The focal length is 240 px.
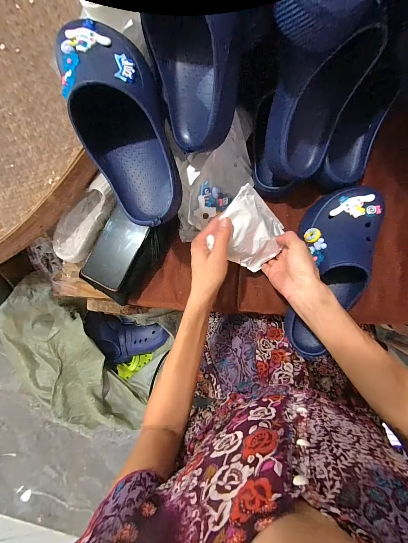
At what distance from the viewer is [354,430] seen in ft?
0.902

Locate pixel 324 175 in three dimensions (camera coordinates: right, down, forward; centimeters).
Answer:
(19.5, -15.6, 39.1)

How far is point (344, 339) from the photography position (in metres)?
0.320

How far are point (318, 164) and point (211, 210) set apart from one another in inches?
7.04

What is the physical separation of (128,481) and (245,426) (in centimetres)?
13.4

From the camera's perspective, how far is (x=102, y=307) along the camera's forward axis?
1.796ft

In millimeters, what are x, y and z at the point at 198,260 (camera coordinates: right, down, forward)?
(-7, -15, 338)

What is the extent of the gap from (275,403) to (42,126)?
27.15 inches

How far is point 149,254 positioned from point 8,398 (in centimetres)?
162.3

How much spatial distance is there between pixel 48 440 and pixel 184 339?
1509mm

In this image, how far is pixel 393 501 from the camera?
194mm

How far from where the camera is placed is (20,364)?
0.985m

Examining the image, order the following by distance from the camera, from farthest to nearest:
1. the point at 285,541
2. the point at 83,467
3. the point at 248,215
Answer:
the point at 83,467 → the point at 248,215 → the point at 285,541

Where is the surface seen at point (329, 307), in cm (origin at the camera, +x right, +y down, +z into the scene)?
(16.7, 4.8, 32.1)

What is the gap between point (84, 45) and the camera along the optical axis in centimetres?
31.2

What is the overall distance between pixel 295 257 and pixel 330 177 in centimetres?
16.0

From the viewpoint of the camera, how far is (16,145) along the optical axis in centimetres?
53.5

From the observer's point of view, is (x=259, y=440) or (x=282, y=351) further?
(x=282, y=351)

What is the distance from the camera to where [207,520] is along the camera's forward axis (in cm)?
18.2

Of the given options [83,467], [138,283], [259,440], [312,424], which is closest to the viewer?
[259,440]

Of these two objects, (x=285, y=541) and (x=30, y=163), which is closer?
(x=285, y=541)

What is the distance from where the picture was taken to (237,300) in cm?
45.8

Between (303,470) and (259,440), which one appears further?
(259,440)
